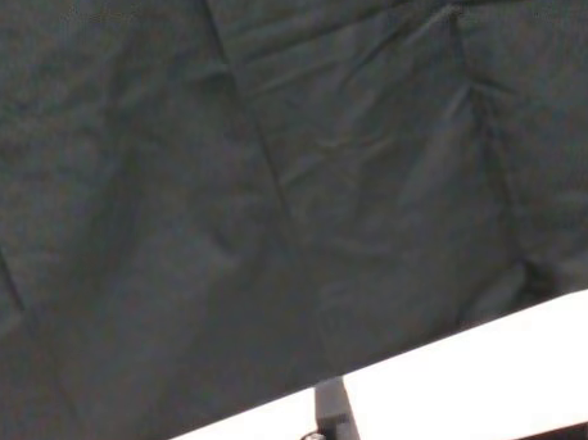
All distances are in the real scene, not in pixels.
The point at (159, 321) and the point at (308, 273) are 119 millimetres apart.
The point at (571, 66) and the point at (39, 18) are 383 millimetres apart.
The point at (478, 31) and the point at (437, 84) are 49 millimetres apart.
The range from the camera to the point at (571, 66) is 578 millimetres.
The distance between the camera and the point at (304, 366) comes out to 619 millimetres.
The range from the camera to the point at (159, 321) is 591 millimetres.
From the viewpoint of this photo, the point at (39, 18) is 526 millimetres away.
